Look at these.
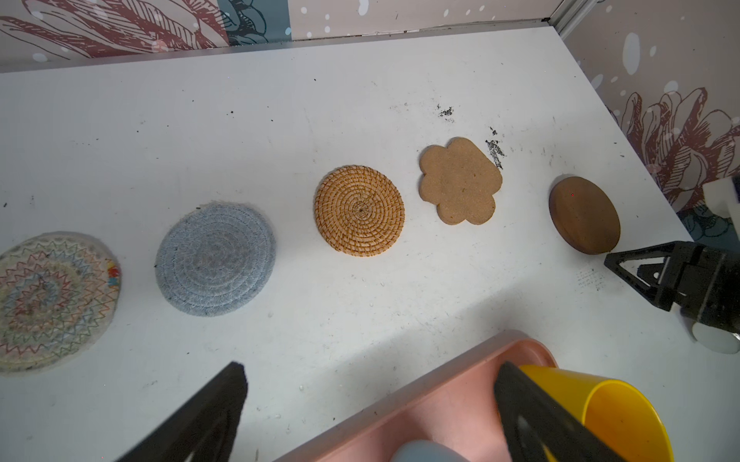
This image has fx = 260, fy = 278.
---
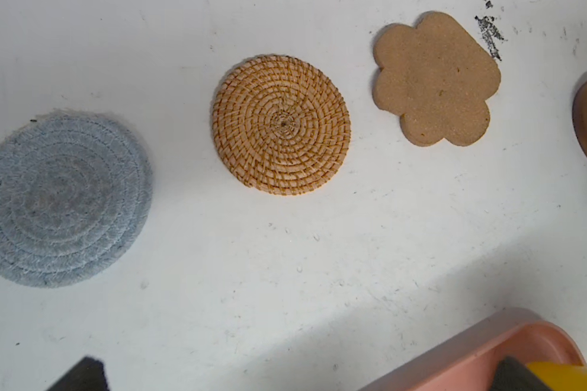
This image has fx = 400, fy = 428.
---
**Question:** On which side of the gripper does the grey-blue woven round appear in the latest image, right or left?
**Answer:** left

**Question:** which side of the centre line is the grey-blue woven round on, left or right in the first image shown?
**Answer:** left

